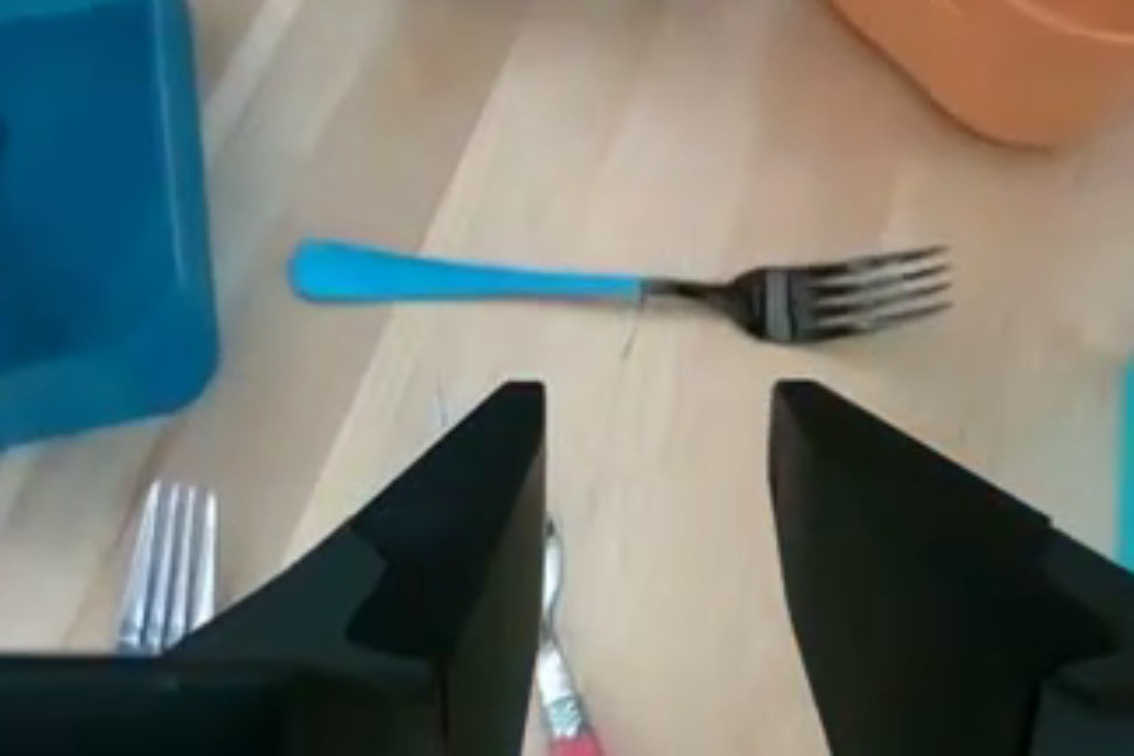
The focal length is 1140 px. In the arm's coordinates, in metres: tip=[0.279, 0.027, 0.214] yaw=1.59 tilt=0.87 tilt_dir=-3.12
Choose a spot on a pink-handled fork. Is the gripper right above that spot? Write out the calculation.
Pink-handled fork: pixel (575, 736)
Spot straight below the gripper: (603, 715)
Offset right in the picture ~ -0.008 m
Offset up in the picture ~ -0.006 m
Picture right, in the arm's axes = (cos(yaw), sin(yaw)) = (cos(1.59), sin(1.59)) = (-0.019, 1.000)
Picture up, in the arm's axes = (-sin(yaw), cos(yaw)) = (-1.000, -0.019)
Move = offset right * picture right + offset up * picture up = -0.008 * (-0.019, 1.000) + (-0.006) * (-1.000, -0.019) = (0.006, -0.008) m
New position = tip + move = (0.279, 0.027) + (0.006, -0.008) = (0.285, 0.019) m
Length of the move = sqrt(0.006**2 + (-0.008)**2) = 0.010 m
Lined up (within 0.02 m)? 0.010 < 0.02, so yes
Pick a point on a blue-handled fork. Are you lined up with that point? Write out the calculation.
Blue-handled fork: pixel (838, 299)
Spot straight below the gripper: (603, 715)
Offset right in the picture ~ 0.076 m
Offset up in the picture ~ 0.119 m
Picture right, in the arm's axes = (cos(yaw), sin(yaw)) = (cos(1.59), sin(1.59)) = (-0.019, 1.000)
Picture up, in the arm's axes = (-sin(yaw), cos(yaw)) = (-1.000, -0.019)
Move = offset right * picture right + offset up * picture up = 0.076 * (-0.019, 1.000) + 0.119 * (-1.000, -0.019) = (-0.120, 0.074) m
New position = tip + move = (0.279, 0.027) + (-0.120, 0.074) = (0.159, 0.101) m
Length of the move = sqrt((-0.120)**2 + 0.074**2) = 0.141 m
Lined up (within 0.02 m)? 0.141 >= 0.02, so no
